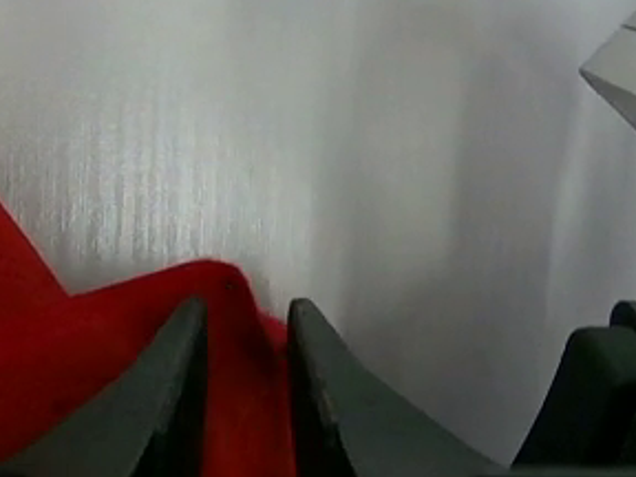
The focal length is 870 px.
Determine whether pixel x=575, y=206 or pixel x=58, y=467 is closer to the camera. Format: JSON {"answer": "pixel x=58, y=467"}
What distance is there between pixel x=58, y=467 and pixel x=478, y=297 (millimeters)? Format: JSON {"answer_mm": 121}
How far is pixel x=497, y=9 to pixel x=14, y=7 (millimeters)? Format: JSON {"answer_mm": 99}
